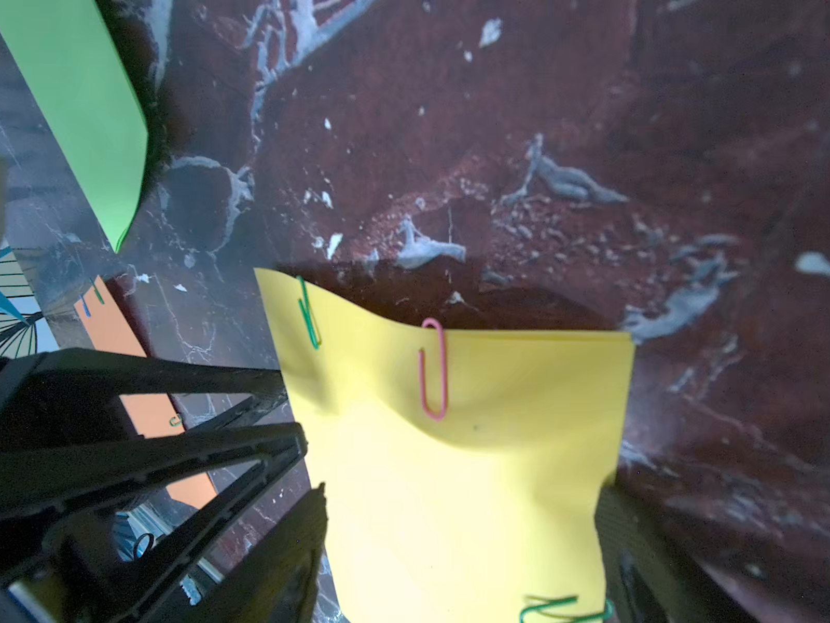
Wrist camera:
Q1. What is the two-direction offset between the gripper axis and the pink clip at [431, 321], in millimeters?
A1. left: 11 mm, then up: 35 mm

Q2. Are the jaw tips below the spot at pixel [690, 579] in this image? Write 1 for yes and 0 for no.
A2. 0

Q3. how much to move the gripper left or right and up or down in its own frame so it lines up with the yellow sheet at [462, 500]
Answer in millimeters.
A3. left: 1 mm, then down: 23 mm

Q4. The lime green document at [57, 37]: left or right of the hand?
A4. left

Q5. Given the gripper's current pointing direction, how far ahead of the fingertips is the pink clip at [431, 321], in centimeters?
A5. 3.3 cm

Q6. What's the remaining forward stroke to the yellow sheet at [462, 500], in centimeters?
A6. 1.9 cm

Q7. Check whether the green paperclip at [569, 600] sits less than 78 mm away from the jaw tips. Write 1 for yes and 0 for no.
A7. 1

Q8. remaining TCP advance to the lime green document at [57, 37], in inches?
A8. 6.1 in

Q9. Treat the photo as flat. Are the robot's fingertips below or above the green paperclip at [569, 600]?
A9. above

